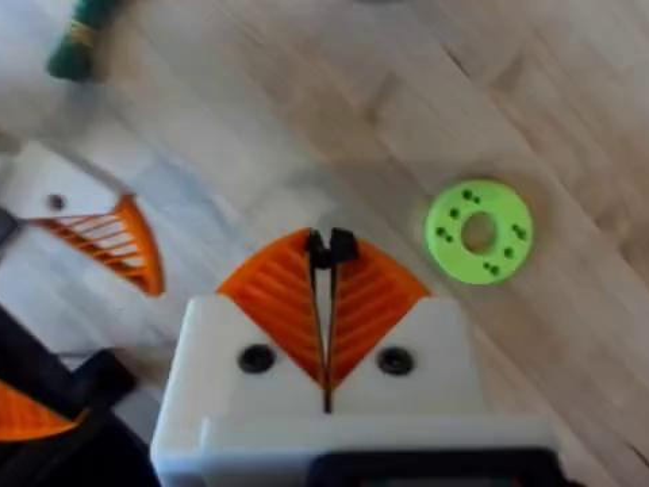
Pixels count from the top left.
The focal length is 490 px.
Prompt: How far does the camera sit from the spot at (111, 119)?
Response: 423 mm from the camera.

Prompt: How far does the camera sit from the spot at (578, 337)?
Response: 462 mm from the camera.

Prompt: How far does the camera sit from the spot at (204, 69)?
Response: 420 mm from the camera.

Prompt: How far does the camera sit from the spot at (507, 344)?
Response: 460 mm from the camera.

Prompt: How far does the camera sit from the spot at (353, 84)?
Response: 426 mm from the camera.

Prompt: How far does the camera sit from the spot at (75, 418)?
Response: 290 mm from the camera.

